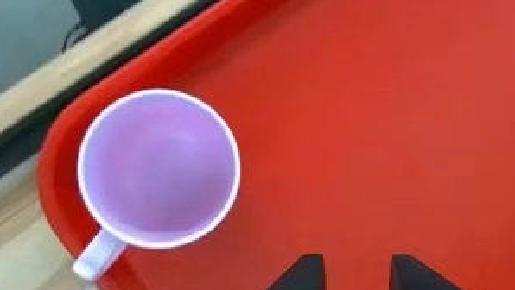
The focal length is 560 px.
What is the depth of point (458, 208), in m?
0.431
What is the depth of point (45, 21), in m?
1.172
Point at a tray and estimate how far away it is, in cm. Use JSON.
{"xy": [434, 69], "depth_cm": 43.0}
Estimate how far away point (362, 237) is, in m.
0.417
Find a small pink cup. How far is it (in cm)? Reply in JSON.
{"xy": [158, 149], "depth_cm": 38.1}
